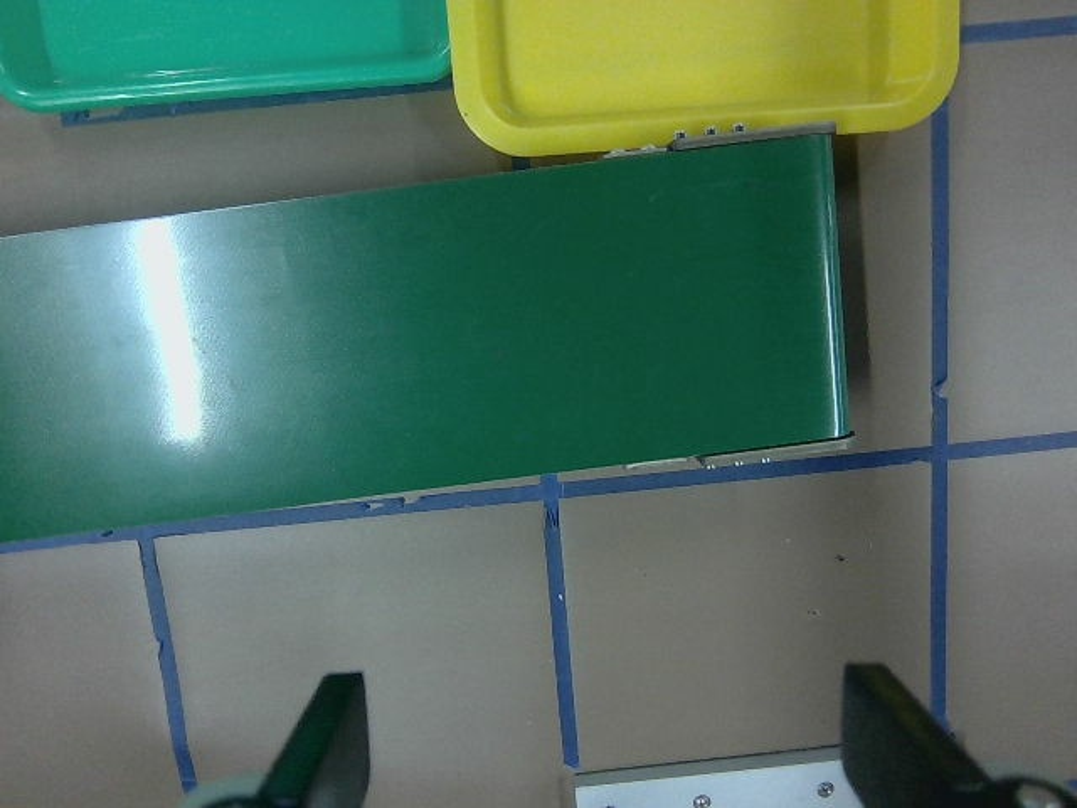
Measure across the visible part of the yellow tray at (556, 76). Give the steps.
Actual span ≈ 26.1 cm
Edges: (455, 77), (953, 77)
Span in the image = 953 - 455 = 498 px
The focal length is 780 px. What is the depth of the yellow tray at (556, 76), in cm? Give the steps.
Distance = focal length · actual span / span in the image = 780 · 26.1 / 498 = 40.9 cm
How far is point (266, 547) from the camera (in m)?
0.477
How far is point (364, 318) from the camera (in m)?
0.385
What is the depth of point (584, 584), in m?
0.488
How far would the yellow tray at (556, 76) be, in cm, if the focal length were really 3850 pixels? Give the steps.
Distance = focal length · actual span / span in the image = 3850 · 26.1 / 498 = 201.8 cm
